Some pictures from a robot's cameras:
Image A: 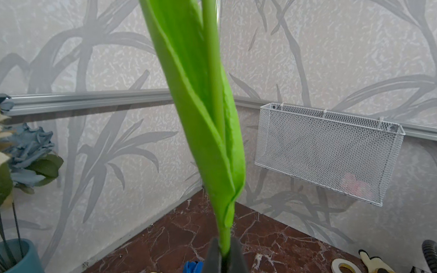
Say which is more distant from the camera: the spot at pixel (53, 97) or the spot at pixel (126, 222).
The spot at pixel (126, 222) lies farther out.
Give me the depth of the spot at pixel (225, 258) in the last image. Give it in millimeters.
Its depth is about 80 mm.
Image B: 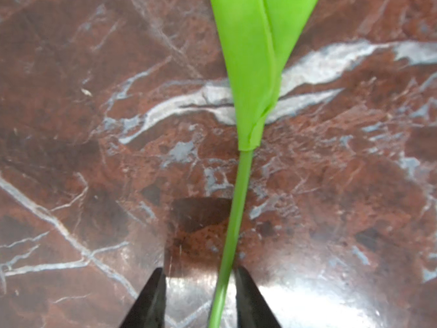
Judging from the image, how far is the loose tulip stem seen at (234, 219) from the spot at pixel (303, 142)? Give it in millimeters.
It comes to 39 mm.
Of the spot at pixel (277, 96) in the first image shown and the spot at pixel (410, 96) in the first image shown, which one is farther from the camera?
The spot at pixel (277, 96) in the first image shown is deeper.
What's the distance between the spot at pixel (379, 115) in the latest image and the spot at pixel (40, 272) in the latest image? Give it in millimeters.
~164 mm
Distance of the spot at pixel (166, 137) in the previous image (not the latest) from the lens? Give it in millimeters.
Roughly 710 mm.
